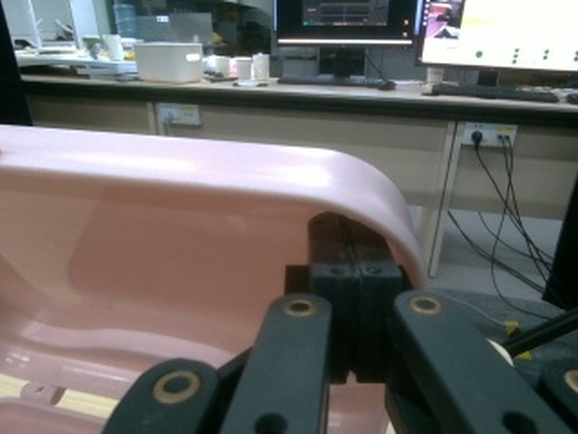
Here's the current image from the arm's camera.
### What's the distance to pixel [577, 66] from the camera position? Report lengths in centimeters.
137 centimeters

### How long would a straight line from pixel [94, 107] to pixel [149, 49] be? Report lengths in centimeters.
33 centimeters

### Has pixel [546, 241] got more than 300 centimeters of space between it and the camera?
Nope

### Camera distance of pixel [91, 114]? Report lengths in centimeters.
163 centimeters

### Let me know the depth of pixel [419, 147]. Report lengths in centimeters.
142 centimeters

### does pixel [149, 49] sit further than 300 centimeters away from the lens
Nope

